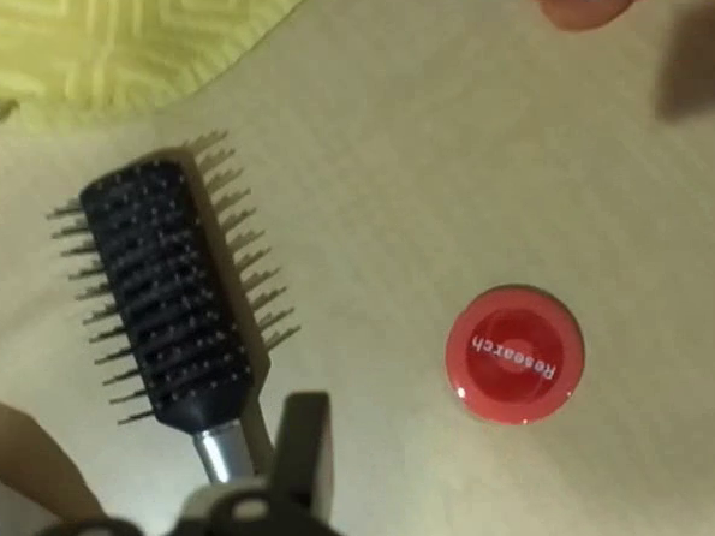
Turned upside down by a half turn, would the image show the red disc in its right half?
no
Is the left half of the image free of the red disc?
yes
